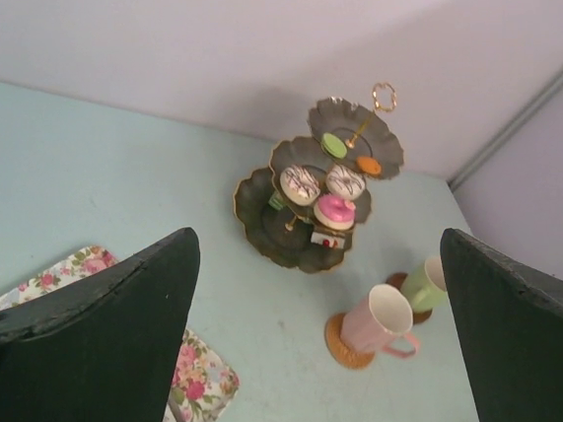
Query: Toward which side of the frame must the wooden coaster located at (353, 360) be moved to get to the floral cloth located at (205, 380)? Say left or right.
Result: Left
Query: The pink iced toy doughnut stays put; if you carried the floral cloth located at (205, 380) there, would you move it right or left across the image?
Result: Right
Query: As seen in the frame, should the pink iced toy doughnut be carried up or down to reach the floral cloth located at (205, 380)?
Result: Down
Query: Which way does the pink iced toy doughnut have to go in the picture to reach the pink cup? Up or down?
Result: Down
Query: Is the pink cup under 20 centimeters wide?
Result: Yes
